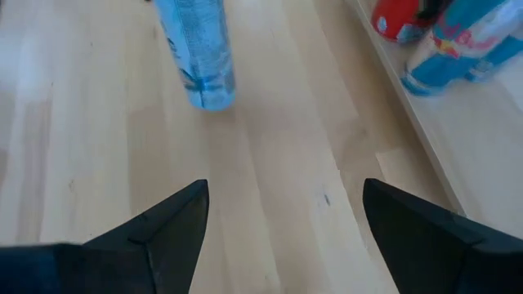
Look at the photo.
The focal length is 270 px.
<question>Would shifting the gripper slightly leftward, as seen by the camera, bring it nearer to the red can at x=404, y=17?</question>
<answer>no</answer>
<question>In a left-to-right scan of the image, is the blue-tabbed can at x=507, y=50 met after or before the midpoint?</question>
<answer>after</answer>
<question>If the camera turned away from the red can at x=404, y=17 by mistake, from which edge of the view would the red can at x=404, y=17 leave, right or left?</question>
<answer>right</answer>
